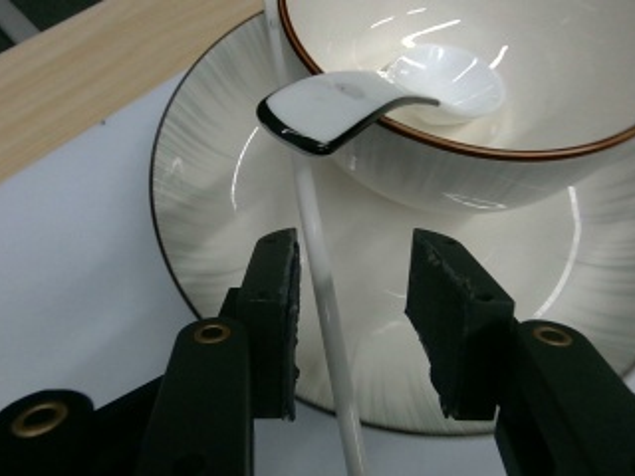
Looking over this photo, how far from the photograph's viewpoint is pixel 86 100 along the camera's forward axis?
0.215 m

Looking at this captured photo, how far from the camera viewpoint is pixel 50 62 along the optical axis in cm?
22.3

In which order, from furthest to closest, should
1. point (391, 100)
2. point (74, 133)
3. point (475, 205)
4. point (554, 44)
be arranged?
point (74, 133), point (554, 44), point (475, 205), point (391, 100)

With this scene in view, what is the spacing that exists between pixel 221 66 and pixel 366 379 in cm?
12.7

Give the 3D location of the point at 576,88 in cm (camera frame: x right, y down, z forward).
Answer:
(8.7, -5.0, 14.4)

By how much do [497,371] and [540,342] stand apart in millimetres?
12

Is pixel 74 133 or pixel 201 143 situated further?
pixel 74 133

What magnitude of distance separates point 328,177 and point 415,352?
0.246 ft

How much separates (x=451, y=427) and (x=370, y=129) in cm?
7.8

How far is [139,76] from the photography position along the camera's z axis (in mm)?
221

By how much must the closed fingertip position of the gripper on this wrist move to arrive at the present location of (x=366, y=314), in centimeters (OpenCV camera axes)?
(0.7, 1.9, 3.8)

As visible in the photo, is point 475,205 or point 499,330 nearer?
point 499,330

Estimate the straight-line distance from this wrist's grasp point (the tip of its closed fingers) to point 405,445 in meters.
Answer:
0.070

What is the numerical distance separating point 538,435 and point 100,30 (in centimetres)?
26.7

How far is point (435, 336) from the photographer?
0.084 meters

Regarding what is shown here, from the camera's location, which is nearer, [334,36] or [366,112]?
[366,112]

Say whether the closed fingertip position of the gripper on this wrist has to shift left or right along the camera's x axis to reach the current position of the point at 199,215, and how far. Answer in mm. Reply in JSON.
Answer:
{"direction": "left", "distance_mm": 51}

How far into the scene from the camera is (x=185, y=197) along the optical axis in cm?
15.0

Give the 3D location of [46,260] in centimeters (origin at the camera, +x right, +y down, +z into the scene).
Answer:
(-10.3, 0.9, 16.2)

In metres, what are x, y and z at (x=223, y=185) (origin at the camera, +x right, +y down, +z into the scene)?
(-0.036, -0.020, 0.165)

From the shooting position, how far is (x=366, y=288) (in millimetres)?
156

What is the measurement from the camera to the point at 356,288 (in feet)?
0.510

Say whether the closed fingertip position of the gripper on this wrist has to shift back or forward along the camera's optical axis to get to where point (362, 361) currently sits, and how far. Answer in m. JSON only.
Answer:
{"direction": "forward", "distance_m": 0.024}

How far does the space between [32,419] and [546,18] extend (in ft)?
0.597

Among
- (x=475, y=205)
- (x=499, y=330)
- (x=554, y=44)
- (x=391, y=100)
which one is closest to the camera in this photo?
(x=499, y=330)

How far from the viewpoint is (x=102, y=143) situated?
0.184 metres

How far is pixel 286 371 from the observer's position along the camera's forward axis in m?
0.076
